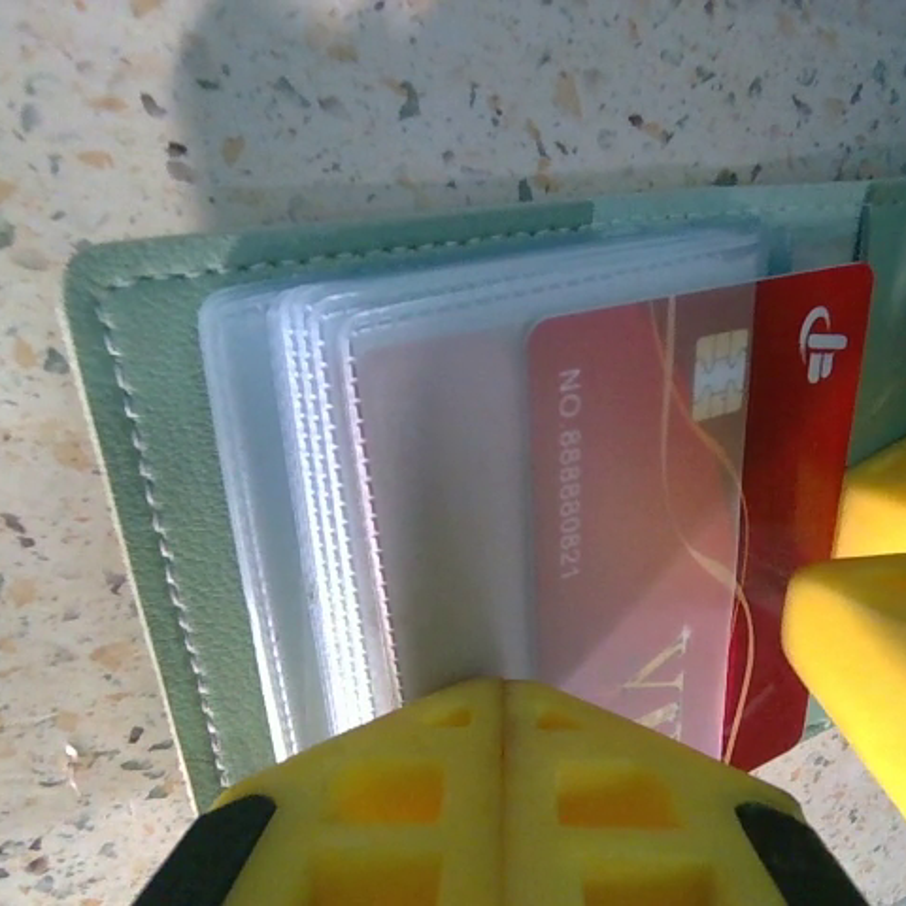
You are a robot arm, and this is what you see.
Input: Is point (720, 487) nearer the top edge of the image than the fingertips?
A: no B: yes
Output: B
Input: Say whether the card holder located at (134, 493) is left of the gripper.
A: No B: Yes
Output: B
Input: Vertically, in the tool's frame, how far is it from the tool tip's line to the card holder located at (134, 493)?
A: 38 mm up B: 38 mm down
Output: A
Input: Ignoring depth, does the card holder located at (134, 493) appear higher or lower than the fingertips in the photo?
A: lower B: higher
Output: B
